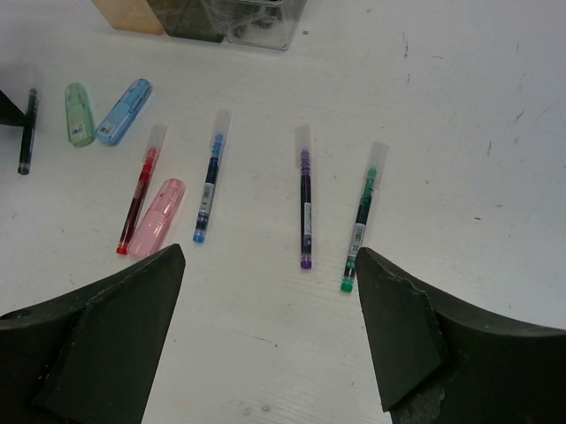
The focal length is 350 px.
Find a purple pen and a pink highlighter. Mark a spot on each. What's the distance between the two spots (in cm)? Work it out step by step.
Purple pen: at (305, 206), depth: about 31.4 cm
Pink highlighter: at (157, 218), depth: about 33.0 cm
Gap in the image plane: about 14.0 cm
Depth gap = 33.0 - 31.4 = 1.6 cm
Total distance = sqrt(gap in the image plane^2 + depth gap^2) = sqrt(14.0^2 + 1.6^2) = 14.1 cm
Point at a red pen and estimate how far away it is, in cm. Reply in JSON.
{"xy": [138, 200], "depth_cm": 34.9}
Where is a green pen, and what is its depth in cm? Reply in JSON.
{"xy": [362, 222], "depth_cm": 30.3}
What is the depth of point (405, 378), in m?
0.09
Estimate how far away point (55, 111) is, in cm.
40.8
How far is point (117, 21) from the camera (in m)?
0.42
